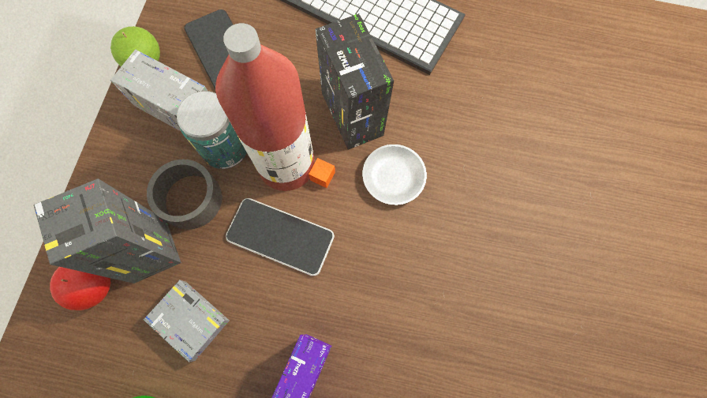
1. Please compare the point at <82, 268> and the jar located at <210, 130> and say which is nearer to the camera. Return JSON.
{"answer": "point at <82, 268>"}
2. Please compare the point at <99, 329> and the bottle located at <266, 109> and say which is nearer to the camera. Return JSON.
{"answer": "bottle located at <266, 109>"}
3. Please compare the point at <137, 5> and the box located at <155, 87> and say which is nearer to the camera. Return JSON.
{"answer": "box located at <155, 87>"}
